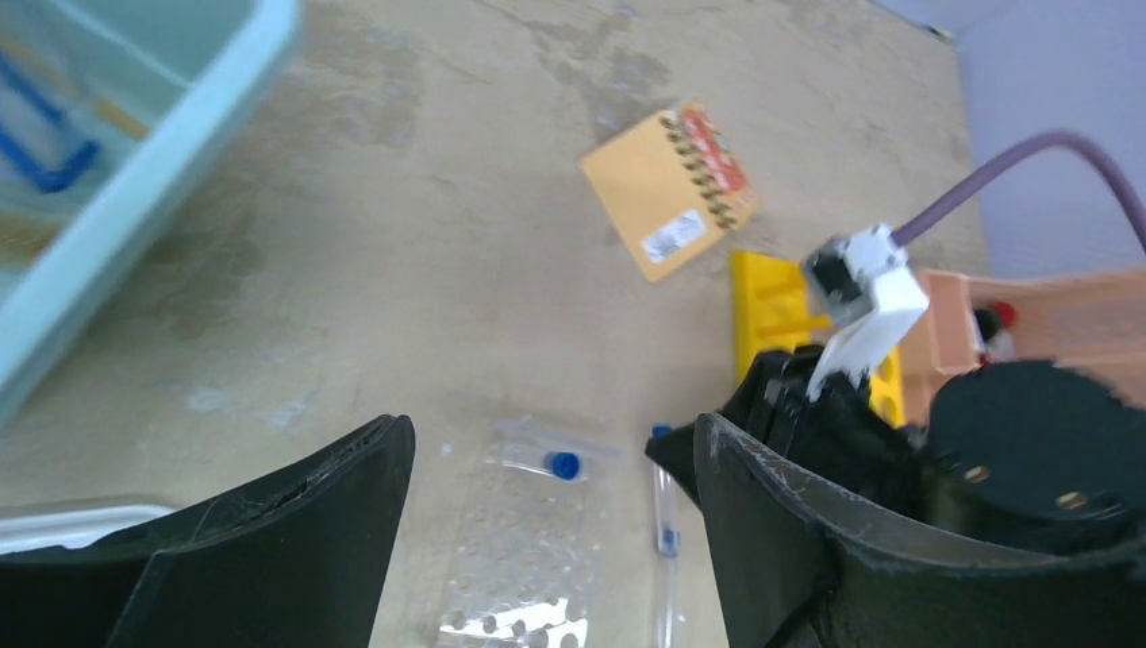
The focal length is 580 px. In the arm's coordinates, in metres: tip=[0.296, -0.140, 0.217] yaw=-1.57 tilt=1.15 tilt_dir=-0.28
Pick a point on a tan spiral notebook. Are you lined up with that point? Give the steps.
Tan spiral notebook: pixel (679, 196)
Going straight down, the gripper lands at: (369, 448)
Gap right in the image ≈ 0.200 m
Gap up in the image ≈ 0.187 m
Image right, in the arm's axes = (cos(yaw), sin(yaw)) = (cos(-1.57), sin(-1.57)) = (0.001, -1.000)
Image up, in the arm's axes = (-sin(yaw), cos(yaw)) = (1.000, 0.001)
Move = gap right × image right + gap up × image up = 0.200 × (0.001, -1.000) + 0.187 × (1.000, 0.001) = (0.187, -0.200) m
New position = tip + move = (0.296, -0.140) + (0.187, -0.200) = (0.483, -0.340) m
Length of the move = √(0.187² + (-0.200)²) = 0.274 m
Lined up (within 0.02 m)? 0.274 ≥ 0.02, so no
